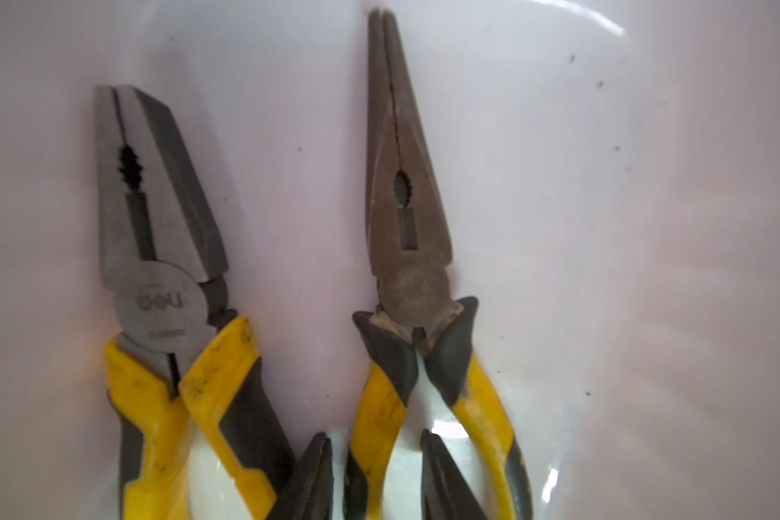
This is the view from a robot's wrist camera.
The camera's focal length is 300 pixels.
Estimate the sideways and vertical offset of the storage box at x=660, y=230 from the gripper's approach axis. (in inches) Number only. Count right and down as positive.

3.1, -2.4

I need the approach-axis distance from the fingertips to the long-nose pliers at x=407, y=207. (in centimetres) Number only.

0.9

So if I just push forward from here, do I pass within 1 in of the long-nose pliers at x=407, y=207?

Nope

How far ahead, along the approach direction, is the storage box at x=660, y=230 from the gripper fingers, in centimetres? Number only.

1.9

